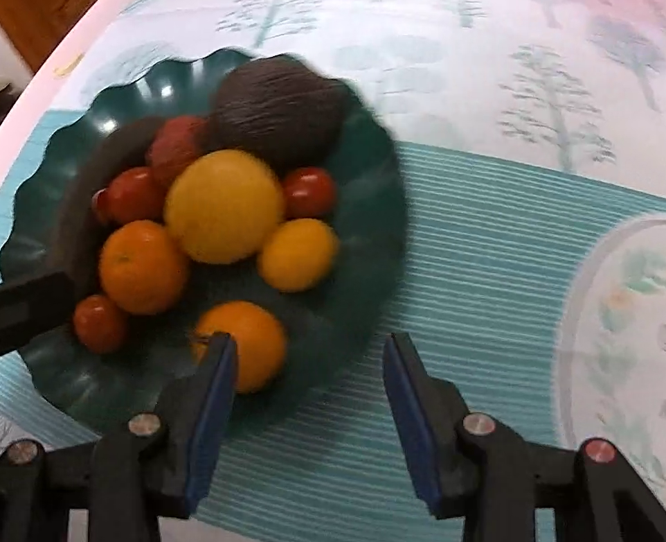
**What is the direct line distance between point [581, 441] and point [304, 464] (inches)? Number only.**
5.4

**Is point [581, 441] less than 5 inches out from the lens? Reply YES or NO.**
NO

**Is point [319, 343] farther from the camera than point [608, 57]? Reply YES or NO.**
NO

